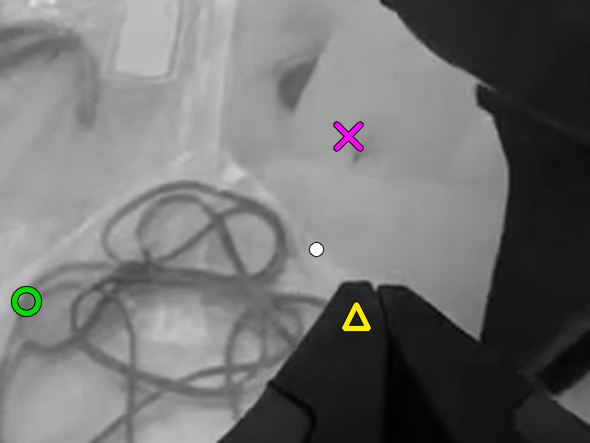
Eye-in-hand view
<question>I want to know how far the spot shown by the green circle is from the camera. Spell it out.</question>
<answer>Ten inches</answer>
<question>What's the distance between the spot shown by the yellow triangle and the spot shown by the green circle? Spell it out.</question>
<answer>Seven inches</answer>
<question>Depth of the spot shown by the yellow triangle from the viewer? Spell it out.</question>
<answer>Four inches</answer>
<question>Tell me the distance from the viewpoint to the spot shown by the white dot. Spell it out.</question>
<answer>Ten inches</answer>
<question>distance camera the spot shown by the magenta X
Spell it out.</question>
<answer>Twelve inches</answer>
